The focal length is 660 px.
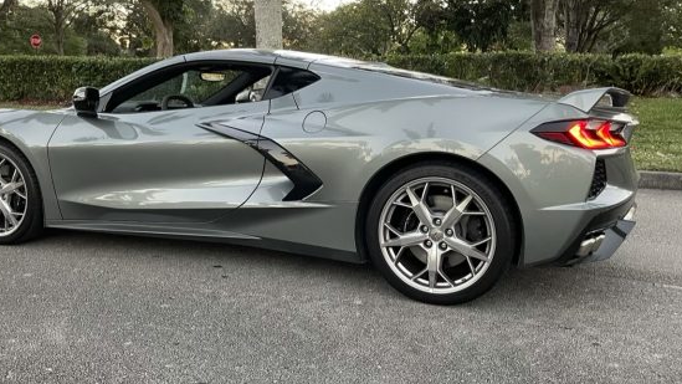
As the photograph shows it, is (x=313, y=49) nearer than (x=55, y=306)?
No

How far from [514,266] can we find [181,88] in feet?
7.44

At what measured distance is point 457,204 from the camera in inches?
133

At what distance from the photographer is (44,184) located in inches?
166

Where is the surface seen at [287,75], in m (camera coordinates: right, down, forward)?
(-0.31, -0.68, 3.81)

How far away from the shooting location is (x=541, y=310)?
11.3 ft

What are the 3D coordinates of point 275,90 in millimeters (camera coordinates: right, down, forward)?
(-381, -590, 3812)

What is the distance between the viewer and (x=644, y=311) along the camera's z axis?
136 inches

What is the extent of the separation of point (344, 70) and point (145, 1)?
23647 millimetres

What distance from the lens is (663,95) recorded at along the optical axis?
47.4ft

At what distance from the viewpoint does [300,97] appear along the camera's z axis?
12.2ft

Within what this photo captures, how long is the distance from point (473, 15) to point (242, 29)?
19.9 m

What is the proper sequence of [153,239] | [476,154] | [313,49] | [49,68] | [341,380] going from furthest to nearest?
1. [313,49]
2. [49,68]
3. [153,239]
4. [476,154]
5. [341,380]

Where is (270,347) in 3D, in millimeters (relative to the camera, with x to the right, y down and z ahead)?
(-312, 681, 2908)

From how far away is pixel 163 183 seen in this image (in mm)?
3941

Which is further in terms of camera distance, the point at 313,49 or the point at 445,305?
the point at 313,49

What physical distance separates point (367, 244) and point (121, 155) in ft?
5.30

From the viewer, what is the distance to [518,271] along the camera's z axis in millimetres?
4031

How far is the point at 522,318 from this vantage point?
10.9ft

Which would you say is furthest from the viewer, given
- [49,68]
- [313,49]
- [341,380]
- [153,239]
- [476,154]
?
[313,49]

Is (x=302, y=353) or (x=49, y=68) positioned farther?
(x=49, y=68)

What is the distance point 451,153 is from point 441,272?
62 cm

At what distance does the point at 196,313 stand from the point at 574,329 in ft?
5.97
